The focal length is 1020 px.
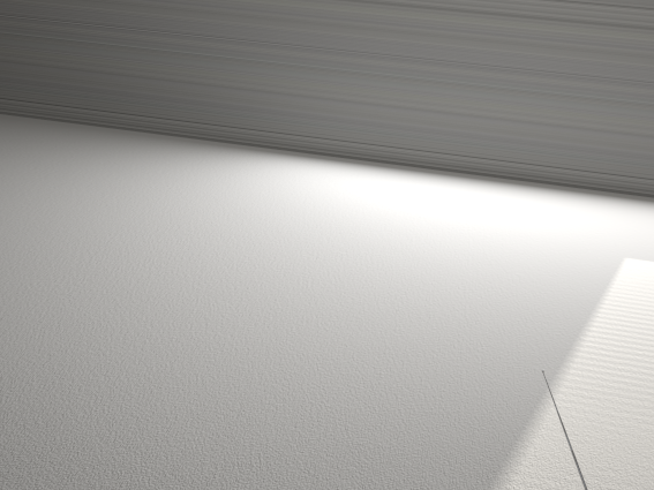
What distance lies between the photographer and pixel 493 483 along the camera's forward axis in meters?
2.66

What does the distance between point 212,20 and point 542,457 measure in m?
3.42

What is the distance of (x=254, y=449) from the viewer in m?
2.67

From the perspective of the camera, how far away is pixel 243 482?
8.29 feet

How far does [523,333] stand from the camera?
3.56 metres

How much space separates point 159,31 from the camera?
5554 millimetres

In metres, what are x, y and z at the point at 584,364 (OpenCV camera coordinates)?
(0.80, 0.37, 3.38)

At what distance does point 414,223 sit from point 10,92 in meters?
2.65

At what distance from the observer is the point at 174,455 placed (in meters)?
2.60

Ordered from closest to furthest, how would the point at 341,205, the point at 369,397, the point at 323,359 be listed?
the point at 369,397, the point at 323,359, the point at 341,205

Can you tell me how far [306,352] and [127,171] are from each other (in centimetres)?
206

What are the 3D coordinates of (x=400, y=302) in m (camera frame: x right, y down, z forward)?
(0.26, 0.20, 3.71)

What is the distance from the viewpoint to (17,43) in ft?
18.7

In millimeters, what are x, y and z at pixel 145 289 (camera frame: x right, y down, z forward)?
(-631, 157, 3570)

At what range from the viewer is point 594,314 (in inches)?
150

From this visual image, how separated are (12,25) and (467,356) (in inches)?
142

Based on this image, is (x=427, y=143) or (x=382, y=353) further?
(x=427, y=143)

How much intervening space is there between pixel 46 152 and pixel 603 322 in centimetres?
287

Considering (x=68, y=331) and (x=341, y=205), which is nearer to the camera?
(x=68, y=331)

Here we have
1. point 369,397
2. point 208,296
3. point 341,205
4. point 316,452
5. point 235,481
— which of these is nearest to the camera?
point 235,481

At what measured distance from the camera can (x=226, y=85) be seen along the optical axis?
559cm

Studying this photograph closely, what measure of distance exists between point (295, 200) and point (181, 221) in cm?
67

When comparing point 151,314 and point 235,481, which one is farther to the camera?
point 151,314
